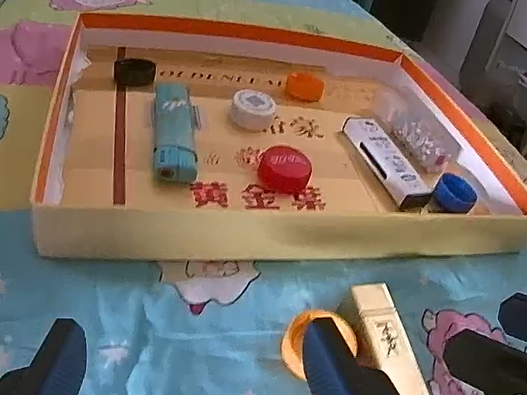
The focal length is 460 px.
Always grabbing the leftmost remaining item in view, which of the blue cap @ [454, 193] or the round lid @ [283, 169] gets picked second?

The blue cap.

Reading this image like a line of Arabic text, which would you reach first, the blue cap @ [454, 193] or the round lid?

The blue cap.

